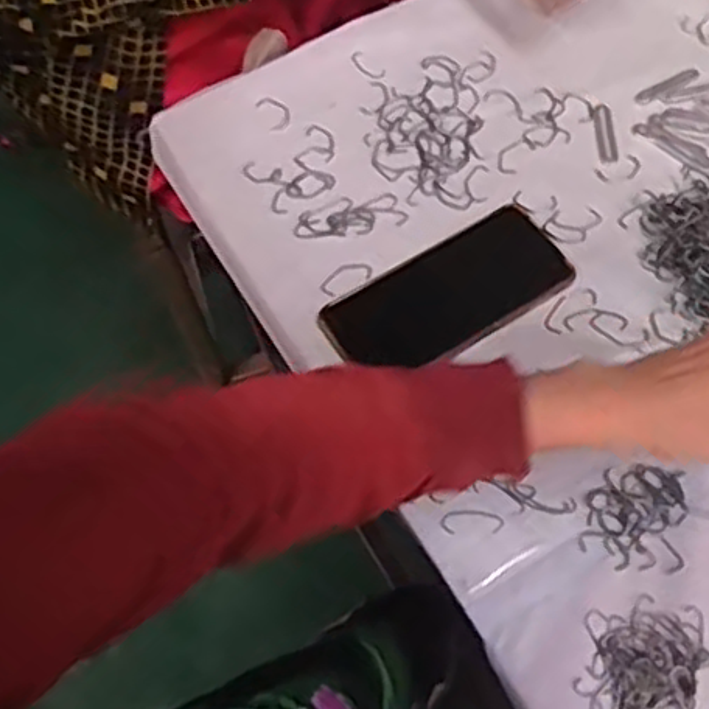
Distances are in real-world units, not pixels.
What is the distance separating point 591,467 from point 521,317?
11.2 cm

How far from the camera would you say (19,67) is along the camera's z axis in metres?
0.80

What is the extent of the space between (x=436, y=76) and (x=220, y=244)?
0.23 m

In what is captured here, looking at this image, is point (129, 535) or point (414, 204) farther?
point (414, 204)

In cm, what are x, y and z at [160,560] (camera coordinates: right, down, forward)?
(-7.4, 8.0, 37.0)

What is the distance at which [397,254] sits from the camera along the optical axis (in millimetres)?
643

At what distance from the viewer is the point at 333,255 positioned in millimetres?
651

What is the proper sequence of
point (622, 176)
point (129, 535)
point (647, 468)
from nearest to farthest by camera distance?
point (129, 535), point (647, 468), point (622, 176)

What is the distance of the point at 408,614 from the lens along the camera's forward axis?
2.584 feet

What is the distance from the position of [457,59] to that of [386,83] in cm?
6.4

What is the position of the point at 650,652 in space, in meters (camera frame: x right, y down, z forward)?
(0.168, 0.168, 0.506)

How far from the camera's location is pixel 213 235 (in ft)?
2.22

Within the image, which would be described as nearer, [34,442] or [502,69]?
[34,442]

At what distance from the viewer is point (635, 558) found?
0.53 m

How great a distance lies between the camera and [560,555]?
0.54 m

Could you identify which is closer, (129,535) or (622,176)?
(129,535)

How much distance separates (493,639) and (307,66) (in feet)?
1.53

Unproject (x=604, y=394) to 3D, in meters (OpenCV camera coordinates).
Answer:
(0.116, 0.018, 0.410)

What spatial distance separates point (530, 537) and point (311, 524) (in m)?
0.17

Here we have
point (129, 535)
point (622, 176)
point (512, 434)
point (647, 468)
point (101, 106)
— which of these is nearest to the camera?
point (129, 535)

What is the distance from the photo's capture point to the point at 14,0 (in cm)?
66.2

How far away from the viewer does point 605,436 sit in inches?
15.89

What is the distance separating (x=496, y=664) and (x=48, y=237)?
175.0cm
